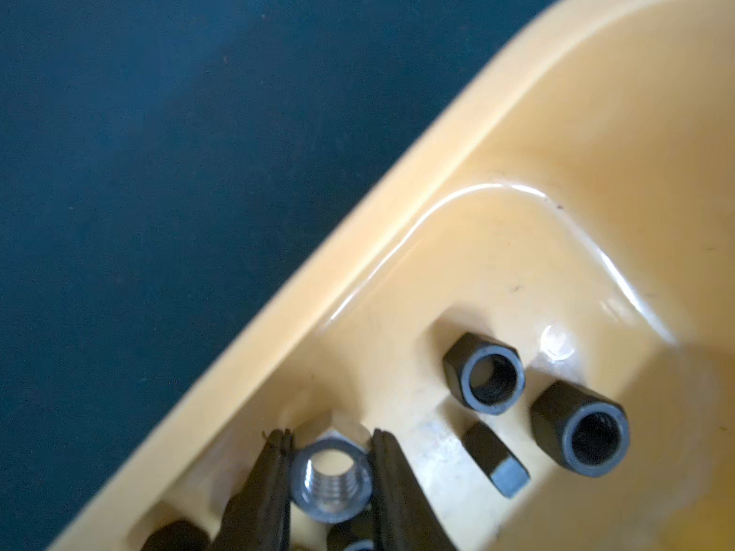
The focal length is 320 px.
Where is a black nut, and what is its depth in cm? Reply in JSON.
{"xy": [579, 424], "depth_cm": 10.5}
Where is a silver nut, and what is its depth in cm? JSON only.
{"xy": [333, 443], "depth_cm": 8.6}
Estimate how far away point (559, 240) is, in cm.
10.6
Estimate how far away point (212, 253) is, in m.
0.101
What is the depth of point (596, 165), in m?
0.088
